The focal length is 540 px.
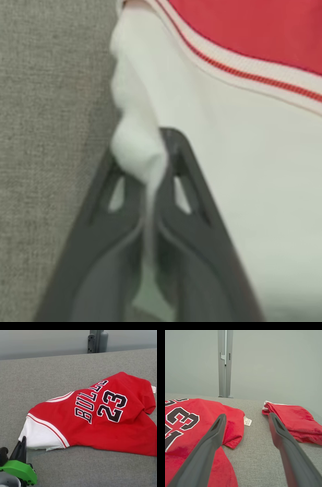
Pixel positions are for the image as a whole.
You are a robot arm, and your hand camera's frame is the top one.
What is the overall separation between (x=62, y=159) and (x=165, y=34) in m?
0.056

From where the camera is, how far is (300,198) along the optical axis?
0.467ft

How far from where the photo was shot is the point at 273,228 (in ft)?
0.447

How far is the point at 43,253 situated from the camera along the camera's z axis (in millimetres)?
163

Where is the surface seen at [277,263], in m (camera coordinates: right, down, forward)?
(0.028, 0.024, 0.132)

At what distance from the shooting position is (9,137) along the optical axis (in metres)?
0.181

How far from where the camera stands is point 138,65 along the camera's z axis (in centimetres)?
13.9

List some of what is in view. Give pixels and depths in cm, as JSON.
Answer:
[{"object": "white sleeve", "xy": [299, 221], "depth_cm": 13.9}]

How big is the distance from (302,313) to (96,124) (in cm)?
9.4

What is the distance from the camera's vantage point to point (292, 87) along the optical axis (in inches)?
6.48

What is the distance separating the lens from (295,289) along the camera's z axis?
0.133 meters

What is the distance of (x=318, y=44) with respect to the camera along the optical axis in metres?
0.181

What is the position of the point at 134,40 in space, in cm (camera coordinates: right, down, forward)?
(-0.7, -3.4, 14.7)
